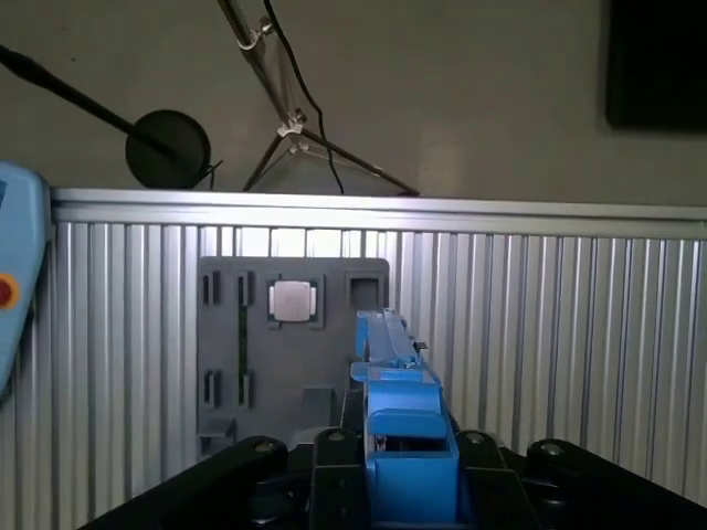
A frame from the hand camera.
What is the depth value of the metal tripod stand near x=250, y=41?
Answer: 53.8cm
